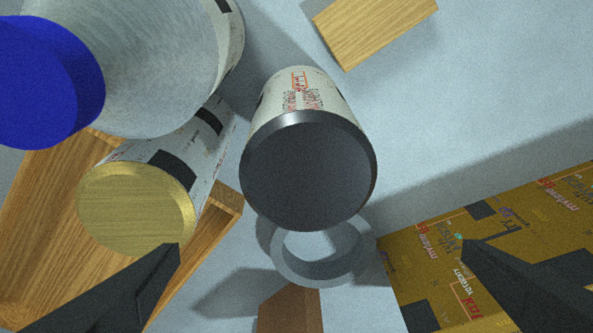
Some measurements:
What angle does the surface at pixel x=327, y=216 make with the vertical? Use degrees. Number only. 90
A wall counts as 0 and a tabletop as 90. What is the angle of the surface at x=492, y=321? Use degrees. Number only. 89
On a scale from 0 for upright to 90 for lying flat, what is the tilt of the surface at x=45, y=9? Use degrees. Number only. 30
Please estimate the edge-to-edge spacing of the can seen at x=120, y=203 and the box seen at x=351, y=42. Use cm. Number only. 9
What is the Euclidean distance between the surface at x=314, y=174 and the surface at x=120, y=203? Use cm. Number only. 9
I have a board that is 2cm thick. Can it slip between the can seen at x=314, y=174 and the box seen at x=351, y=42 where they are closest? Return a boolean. False
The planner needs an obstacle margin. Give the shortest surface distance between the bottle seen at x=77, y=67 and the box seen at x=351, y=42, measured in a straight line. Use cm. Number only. 5
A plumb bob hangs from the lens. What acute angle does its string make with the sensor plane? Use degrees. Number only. 63
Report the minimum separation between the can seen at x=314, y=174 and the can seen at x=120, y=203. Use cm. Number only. 2
